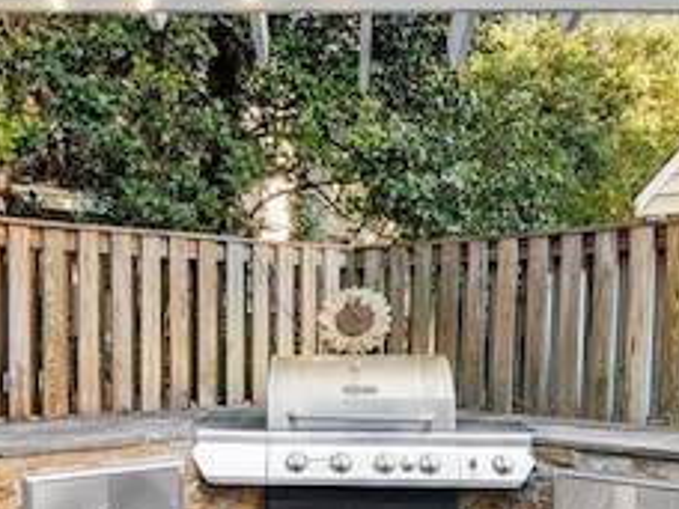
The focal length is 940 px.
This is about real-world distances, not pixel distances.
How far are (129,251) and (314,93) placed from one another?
2.16 m

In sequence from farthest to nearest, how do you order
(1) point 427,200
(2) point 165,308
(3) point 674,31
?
(3) point 674,31 → (1) point 427,200 → (2) point 165,308

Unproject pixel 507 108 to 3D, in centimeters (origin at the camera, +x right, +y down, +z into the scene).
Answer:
(130, -111, 719)

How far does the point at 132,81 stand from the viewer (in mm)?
5648

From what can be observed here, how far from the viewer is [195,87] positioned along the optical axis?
592cm

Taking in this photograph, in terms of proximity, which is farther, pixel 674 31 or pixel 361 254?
pixel 674 31

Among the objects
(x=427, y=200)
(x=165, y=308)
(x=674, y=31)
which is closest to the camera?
(x=165, y=308)

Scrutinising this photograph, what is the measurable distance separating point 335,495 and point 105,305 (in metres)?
1.44

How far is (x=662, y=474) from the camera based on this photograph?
3.15 meters

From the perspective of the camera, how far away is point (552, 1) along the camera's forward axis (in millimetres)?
3372

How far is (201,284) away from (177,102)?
1.64 meters

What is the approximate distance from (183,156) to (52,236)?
180 cm

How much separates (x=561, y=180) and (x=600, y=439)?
4.02m

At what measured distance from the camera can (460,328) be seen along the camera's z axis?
15.0 feet

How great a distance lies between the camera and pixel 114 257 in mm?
4298

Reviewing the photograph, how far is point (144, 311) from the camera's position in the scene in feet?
14.4

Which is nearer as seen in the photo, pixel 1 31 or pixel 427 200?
pixel 1 31

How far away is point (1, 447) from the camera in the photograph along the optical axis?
3.23m

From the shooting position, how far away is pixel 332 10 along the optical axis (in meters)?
3.60

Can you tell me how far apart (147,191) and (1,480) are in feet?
8.68

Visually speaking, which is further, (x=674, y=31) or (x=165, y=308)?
(x=674, y=31)

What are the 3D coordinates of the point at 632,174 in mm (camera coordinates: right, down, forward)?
(3009, -813, 9470)

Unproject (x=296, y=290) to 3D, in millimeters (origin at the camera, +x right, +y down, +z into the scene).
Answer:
(-213, 192, 4901)
